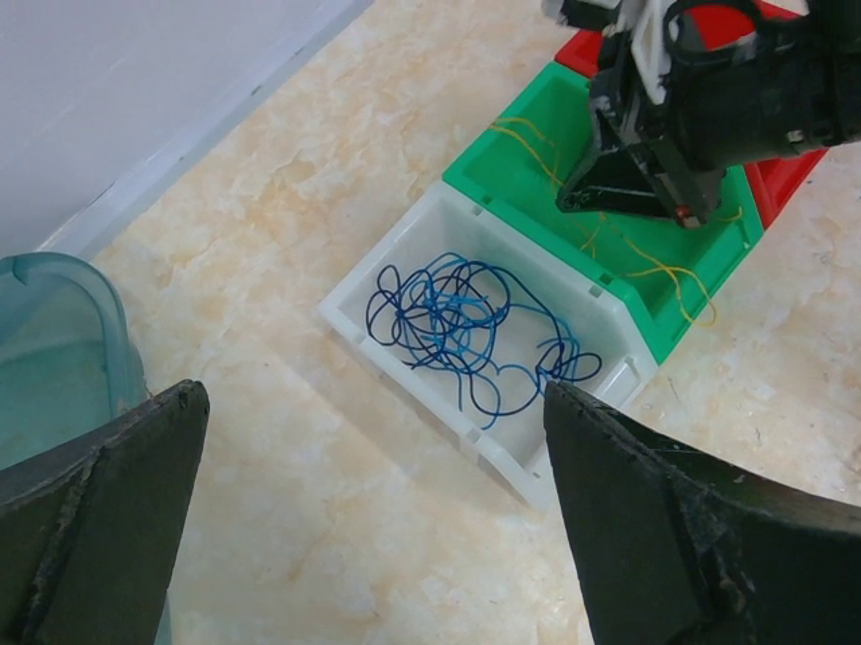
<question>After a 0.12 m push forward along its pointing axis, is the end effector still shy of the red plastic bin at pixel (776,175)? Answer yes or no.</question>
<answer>yes</answer>
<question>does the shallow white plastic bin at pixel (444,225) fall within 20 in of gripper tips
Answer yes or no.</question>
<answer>yes</answer>
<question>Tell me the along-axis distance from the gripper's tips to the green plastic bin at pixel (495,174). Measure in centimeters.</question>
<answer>~26.9 cm</answer>
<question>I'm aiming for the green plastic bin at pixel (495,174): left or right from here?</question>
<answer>right</answer>
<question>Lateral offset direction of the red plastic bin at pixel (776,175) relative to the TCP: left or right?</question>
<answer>right</answer>
